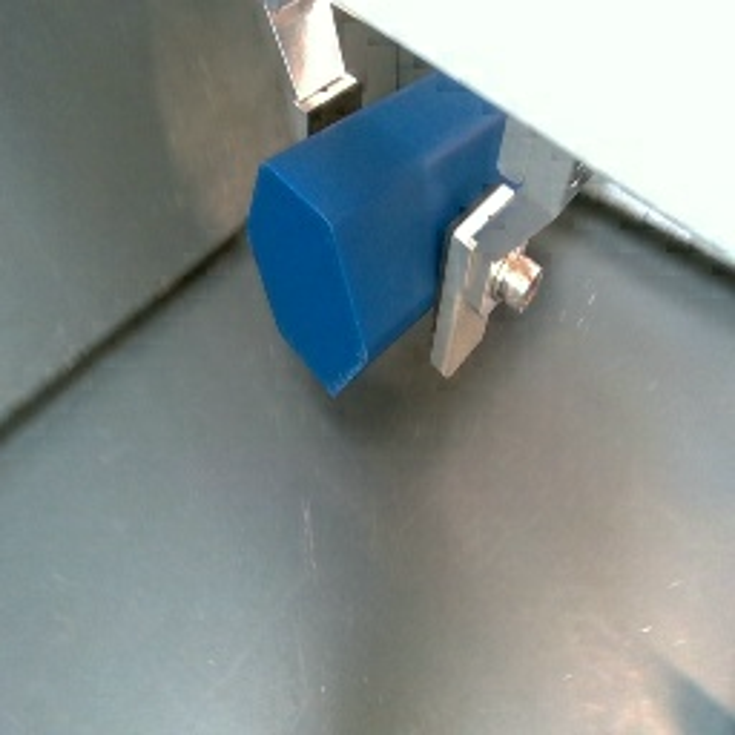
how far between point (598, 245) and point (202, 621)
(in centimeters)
Estimated: 20.3 cm.
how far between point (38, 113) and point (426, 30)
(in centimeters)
Estimated: 14.0 cm.
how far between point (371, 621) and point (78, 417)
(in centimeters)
Estimated: 11.1 cm.
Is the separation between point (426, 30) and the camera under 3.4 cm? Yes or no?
no
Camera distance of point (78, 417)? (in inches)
Depth: 6.0 in.
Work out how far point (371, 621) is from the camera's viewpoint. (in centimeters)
Its depth is about 12.5 cm.
